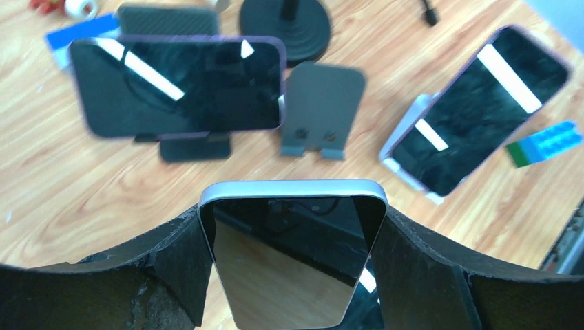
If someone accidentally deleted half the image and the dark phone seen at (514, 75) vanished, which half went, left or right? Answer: Right.
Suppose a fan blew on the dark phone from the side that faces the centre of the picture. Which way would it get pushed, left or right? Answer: Right.
